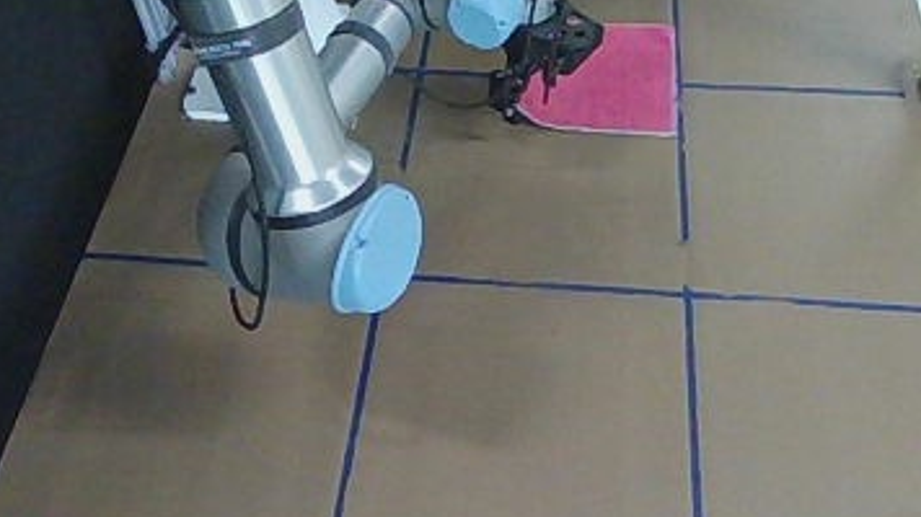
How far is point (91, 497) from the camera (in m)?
1.070
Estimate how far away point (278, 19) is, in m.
0.717
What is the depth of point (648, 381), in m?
1.162
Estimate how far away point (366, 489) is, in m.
1.081
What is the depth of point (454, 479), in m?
1.086
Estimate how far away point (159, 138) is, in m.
1.391
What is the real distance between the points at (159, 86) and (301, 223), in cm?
79.2
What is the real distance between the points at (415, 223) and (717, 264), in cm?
53.9
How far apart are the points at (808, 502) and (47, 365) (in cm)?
92.1
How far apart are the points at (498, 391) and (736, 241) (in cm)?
39.7
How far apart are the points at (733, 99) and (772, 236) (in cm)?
27.0
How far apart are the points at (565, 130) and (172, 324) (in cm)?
61.7
